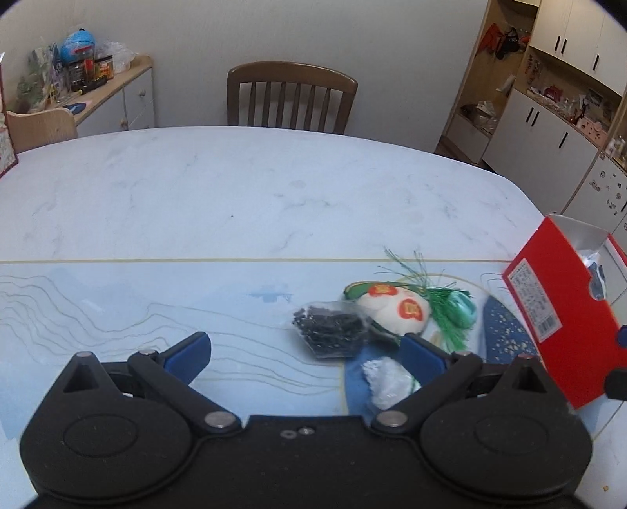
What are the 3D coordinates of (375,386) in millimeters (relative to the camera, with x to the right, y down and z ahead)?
(48, 86, 194)

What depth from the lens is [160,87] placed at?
85.6 centimetres

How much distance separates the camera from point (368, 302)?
22.2 centimetres

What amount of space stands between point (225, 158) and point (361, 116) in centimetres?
94.4

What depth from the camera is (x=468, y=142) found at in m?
2.411

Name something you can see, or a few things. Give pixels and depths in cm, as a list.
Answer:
- small white bag [386, 378]: 19.1 cm

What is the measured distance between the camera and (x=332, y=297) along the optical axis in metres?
0.263

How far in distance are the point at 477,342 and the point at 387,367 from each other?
129mm

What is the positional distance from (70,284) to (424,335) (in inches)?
13.60

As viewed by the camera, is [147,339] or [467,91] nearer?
[147,339]

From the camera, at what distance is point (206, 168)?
367 mm

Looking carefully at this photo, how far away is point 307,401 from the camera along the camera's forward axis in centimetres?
19.8

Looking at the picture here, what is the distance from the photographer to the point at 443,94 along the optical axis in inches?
41.58

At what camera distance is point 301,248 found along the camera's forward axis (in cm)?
29.7

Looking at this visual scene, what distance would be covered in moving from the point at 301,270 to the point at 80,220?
0.901 feet

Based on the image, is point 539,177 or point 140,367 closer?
point 140,367

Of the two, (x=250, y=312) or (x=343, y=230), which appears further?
(x=343, y=230)

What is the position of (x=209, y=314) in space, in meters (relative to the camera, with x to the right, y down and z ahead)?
(-0.081, 0.039, 0.230)
